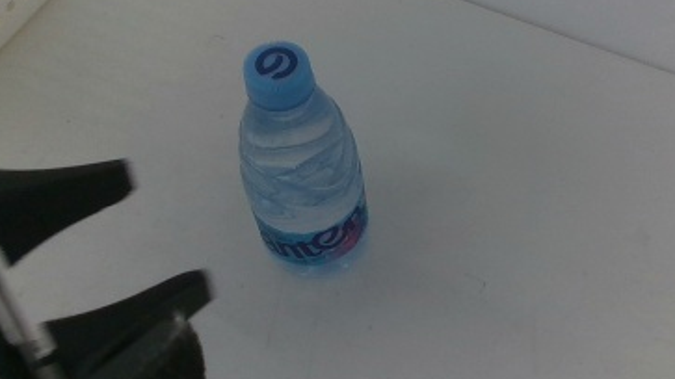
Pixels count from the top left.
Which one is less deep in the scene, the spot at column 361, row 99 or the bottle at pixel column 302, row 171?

That's the bottle at pixel column 302, row 171.

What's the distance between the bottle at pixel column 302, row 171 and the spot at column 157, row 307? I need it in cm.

My estimate is 10.8 cm.

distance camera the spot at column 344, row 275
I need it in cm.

51.6 cm from the camera.

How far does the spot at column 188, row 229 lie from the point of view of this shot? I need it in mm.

The camera is 543 mm from the spot at column 188, row 229.

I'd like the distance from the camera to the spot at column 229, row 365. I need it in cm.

That's 49.2 cm.

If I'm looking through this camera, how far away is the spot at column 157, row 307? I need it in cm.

I'd say 36.5 cm.

